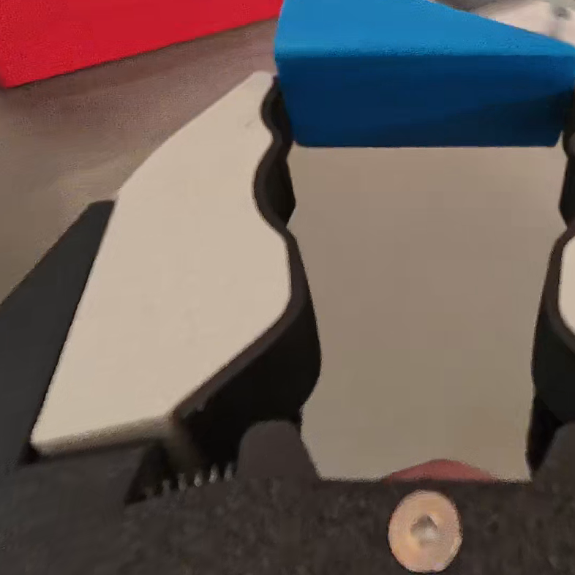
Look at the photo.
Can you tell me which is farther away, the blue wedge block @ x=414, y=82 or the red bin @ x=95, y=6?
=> The red bin.
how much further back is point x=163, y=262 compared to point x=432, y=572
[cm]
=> 3.3 centimeters.
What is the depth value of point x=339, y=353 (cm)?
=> 35.0 centimeters.
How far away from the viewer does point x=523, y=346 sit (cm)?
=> 35.5 centimeters.
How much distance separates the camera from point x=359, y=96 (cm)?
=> 11.0 centimeters.
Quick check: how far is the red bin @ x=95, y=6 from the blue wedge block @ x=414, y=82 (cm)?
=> 37.4 centimeters.
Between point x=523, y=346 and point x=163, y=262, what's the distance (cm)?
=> 31.4 centimeters.
